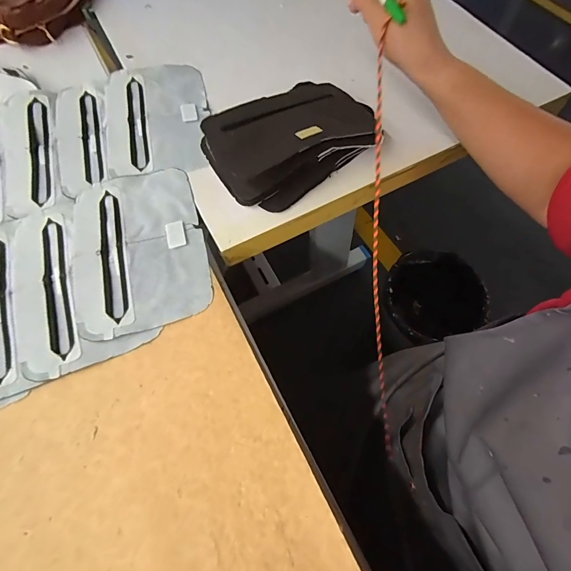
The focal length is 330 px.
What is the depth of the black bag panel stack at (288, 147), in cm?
40.0
